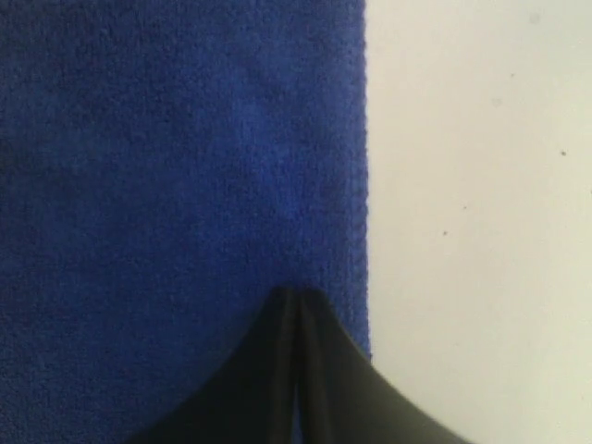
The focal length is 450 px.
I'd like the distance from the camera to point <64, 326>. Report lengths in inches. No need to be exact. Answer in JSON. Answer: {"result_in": 5}
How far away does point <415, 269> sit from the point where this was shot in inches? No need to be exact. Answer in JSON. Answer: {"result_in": 5}
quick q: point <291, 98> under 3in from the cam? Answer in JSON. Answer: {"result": false}
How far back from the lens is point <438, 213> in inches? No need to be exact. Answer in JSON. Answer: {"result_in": 5}
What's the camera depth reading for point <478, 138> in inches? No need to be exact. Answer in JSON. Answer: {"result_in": 5}
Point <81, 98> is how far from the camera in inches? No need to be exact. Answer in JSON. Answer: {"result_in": 4}
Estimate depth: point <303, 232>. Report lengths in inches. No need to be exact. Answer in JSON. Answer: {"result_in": 5}
